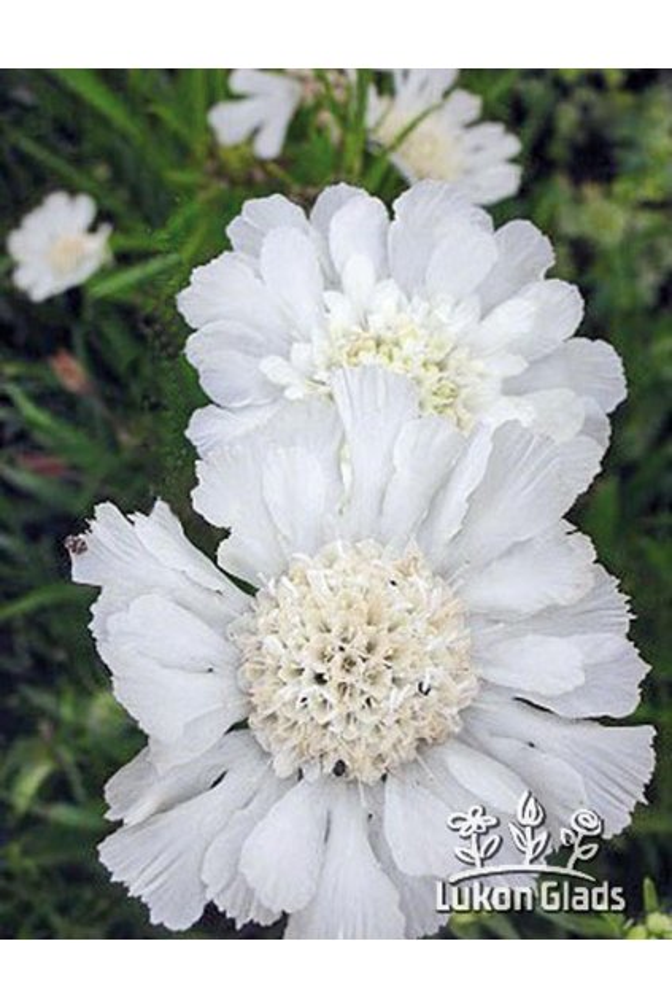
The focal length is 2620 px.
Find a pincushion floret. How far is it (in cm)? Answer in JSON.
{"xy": [447, 620], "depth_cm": 30.5}
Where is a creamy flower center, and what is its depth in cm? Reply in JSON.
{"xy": [353, 662], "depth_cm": 30.2}
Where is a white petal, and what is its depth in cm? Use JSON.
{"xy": [177, 848], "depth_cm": 30.5}
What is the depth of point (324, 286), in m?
0.318
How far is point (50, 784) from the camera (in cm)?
41.8
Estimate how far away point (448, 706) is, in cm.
30.5
